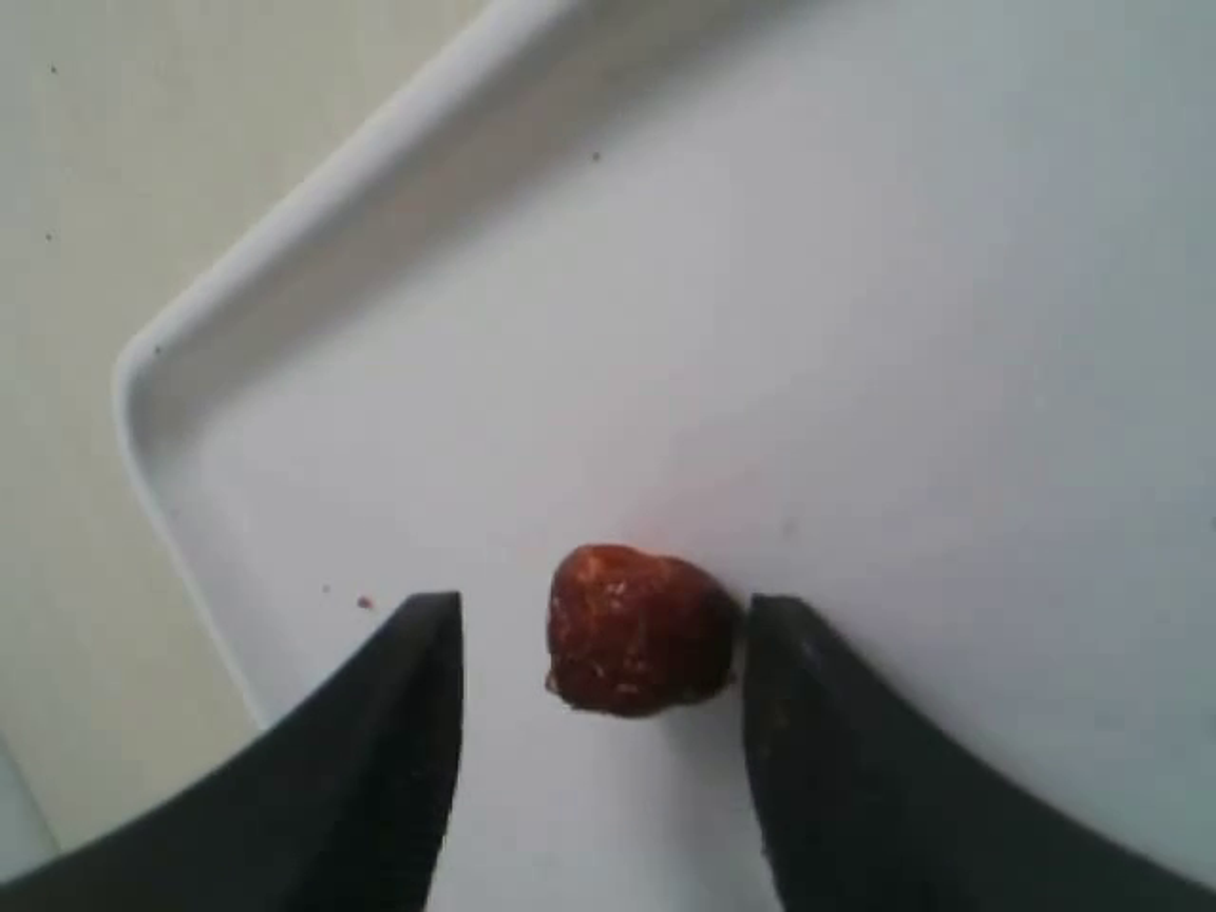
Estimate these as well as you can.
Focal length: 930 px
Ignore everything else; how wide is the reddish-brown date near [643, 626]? Somewhere near 2.4 cm.
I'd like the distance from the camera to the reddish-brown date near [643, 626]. It's 11.6 cm away.
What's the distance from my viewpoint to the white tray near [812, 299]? Looks like 10.7 cm.
